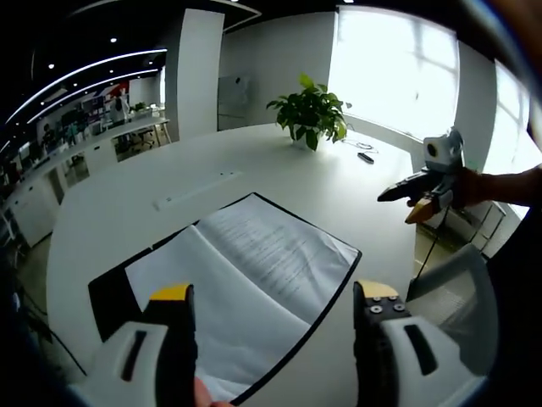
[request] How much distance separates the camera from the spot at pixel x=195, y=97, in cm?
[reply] Approximately 219.0 centimeters.
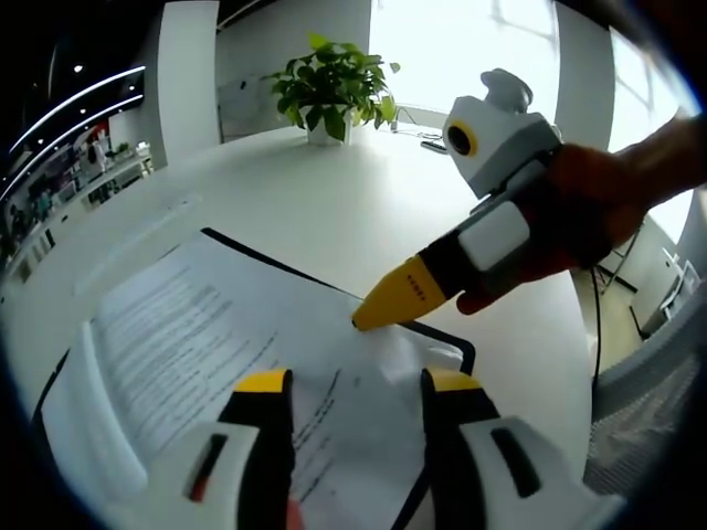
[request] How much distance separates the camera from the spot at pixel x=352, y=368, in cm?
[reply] Approximately 12.2 centimeters.
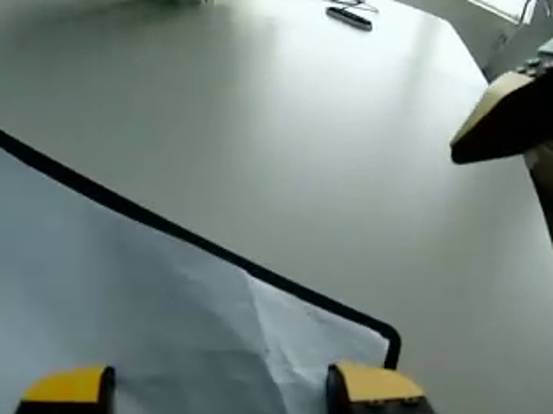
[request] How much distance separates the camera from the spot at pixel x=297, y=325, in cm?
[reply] Approximately 14.5 centimeters.
